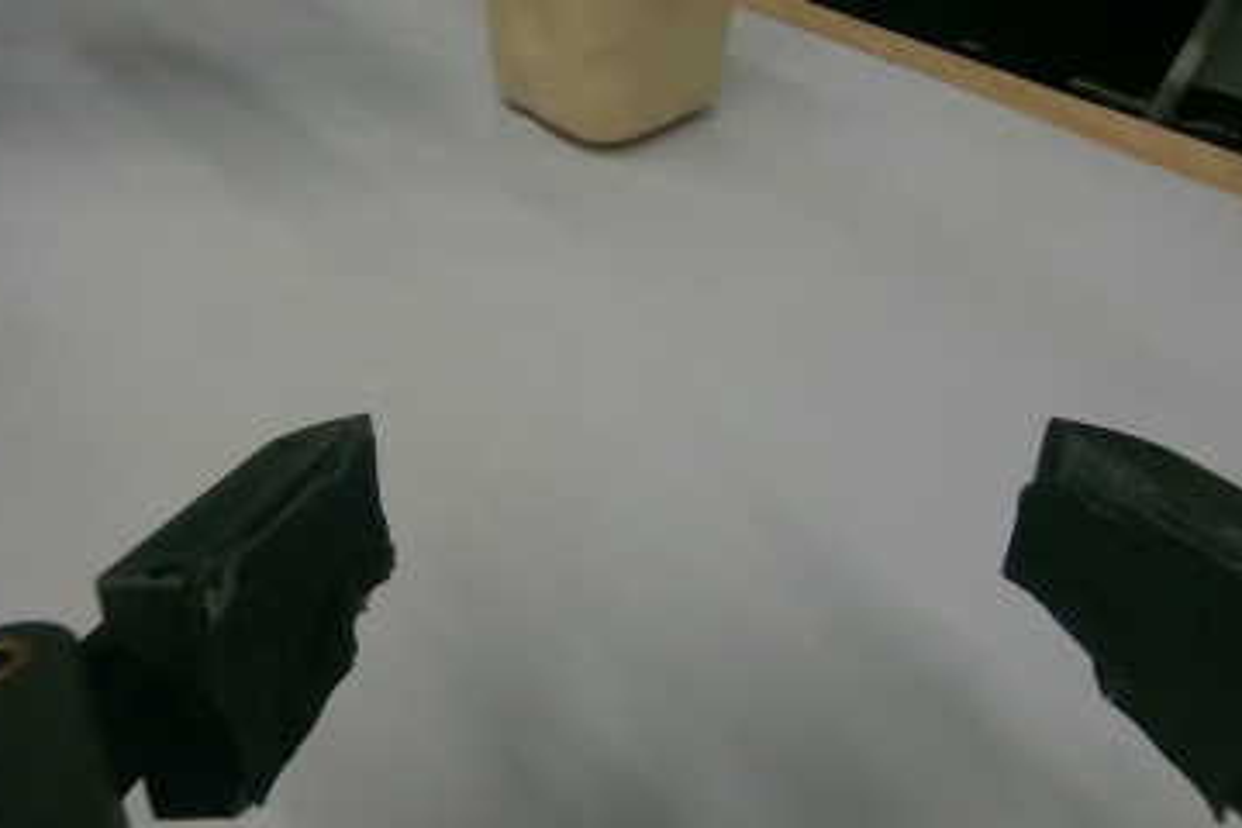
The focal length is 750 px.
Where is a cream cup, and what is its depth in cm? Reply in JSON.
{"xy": [612, 63], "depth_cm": 28.5}
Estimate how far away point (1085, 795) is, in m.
0.151
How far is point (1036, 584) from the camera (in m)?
0.082
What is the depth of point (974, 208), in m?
0.303
